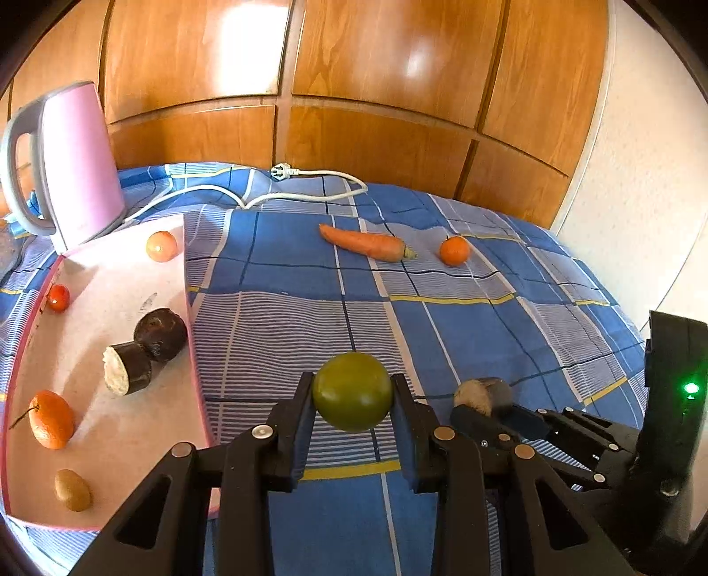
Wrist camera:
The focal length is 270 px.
1. Verify: the green round fruit at (352, 391) has smaller depth from the camera than the dark beet at (160, 333).
A: Yes
B: No
A
2. Seen from the camera, which is farther off, the cut dark chunk at (128, 370) or the point at (514, 356)?
A: the point at (514, 356)
B: the cut dark chunk at (128, 370)
A
3. Based on this photo, what's the distance between the green round fruit at (352, 391) and the cut dark chunk at (128, 370)?
A: 90 mm
B: 136 mm
B
4. Given the point at (346, 449) and the point at (482, 244), return the one farther from the camera.
A: the point at (346, 449)
B: the point at (482, 244)
B
